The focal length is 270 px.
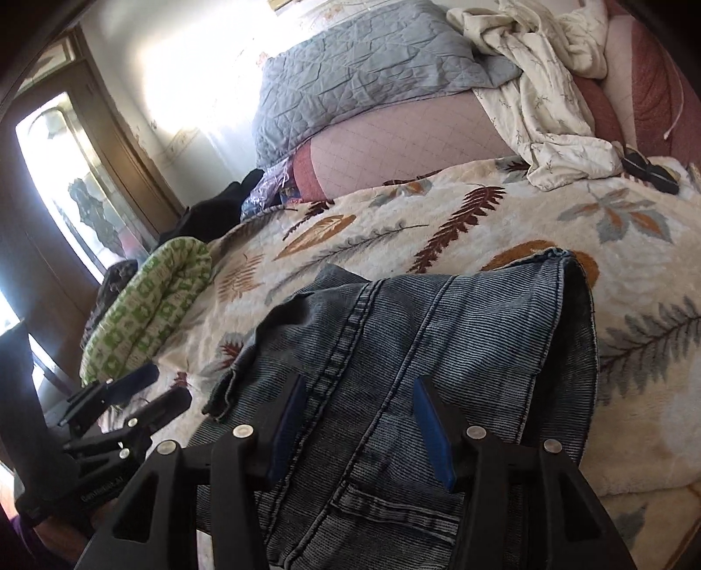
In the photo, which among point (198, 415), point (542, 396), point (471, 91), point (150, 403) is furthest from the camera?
point (471, 91)

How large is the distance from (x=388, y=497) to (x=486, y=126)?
1.810ft

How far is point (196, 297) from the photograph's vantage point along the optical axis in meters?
0.577

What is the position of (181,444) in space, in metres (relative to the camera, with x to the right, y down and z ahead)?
(-0.212, 0.165, 0.247)

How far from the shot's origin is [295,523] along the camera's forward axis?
9.1 centimetres

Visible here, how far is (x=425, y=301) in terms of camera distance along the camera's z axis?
142 mm

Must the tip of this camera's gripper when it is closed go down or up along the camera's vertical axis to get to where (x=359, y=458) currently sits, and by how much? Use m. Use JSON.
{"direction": "down", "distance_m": 0.030}

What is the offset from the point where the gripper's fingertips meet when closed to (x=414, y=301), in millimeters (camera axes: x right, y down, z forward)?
(31, -41, 15)

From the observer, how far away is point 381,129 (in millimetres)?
472

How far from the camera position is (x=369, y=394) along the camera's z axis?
125mm

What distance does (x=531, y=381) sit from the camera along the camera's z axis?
9.4cm

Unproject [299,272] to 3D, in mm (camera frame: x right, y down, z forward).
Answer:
(-87, -56, 415)

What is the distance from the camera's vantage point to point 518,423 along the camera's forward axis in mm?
88

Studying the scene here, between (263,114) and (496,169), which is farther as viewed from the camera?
(263,114)

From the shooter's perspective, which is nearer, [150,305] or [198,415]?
[198,415]

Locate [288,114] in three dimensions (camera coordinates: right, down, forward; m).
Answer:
(-0.159, -0.461, 0.502)

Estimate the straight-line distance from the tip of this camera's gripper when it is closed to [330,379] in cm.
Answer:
1.5

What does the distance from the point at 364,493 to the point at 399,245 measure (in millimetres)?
300

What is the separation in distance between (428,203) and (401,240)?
102 millimetres

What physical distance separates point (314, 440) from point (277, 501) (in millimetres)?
36

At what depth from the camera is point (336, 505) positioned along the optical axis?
0.309ft

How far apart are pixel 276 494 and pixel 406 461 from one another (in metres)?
0.063

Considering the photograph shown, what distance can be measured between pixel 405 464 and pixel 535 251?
243 millimetres

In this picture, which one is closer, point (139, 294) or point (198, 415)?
point (198, 415)

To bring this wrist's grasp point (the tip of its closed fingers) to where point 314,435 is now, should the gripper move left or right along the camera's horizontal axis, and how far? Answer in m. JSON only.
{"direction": "left", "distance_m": 0.021}

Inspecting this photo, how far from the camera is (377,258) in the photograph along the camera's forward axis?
1.132ft

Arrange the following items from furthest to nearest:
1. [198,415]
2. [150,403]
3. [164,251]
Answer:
[164,251]
[198,415]
[150,403]
